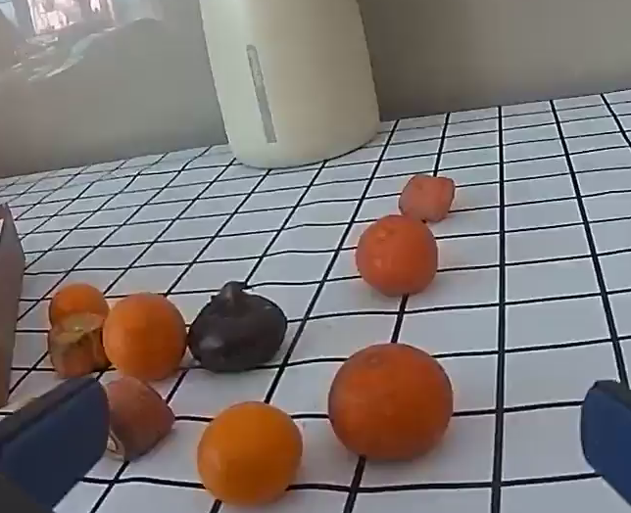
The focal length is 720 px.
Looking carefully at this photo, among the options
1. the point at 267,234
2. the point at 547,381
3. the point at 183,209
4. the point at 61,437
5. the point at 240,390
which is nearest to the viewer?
the point at 61,437

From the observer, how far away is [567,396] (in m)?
0.253

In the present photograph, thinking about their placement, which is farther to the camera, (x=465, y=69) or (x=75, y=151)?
(x=75, y=151)

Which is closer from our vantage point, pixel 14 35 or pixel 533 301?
pixel 533 301

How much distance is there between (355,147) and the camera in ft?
1.941

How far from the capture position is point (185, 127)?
74.8cm

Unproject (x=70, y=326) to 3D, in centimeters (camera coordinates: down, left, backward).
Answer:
(3.5, 12.1, -34.6)

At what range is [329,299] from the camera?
36.7 cm

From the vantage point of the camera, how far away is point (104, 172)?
0.707 meters

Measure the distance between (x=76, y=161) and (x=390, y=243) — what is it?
560 mm

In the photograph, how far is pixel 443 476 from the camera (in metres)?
0.231

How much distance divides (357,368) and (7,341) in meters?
0.222

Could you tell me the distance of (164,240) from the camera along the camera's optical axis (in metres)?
0.500

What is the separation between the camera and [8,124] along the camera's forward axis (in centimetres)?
80.4

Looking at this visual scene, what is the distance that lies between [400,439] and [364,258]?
130mm

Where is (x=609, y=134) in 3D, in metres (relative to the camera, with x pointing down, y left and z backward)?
(-0.088, -0.217, -0.504)

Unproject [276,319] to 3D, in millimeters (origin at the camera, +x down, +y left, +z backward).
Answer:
(28, 17, -320)

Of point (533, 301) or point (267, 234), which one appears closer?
point (533, 301)

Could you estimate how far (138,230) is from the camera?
1.735ft

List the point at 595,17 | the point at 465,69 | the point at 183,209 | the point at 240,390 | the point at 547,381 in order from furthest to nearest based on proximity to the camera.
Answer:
the point at 465,69
the point at 595,17
the point at 183,209
the point at 240,390
the point at 547,381

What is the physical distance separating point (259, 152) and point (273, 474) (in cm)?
39.4

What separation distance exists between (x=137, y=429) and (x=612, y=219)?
0.267 m

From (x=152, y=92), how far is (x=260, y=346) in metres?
0.497
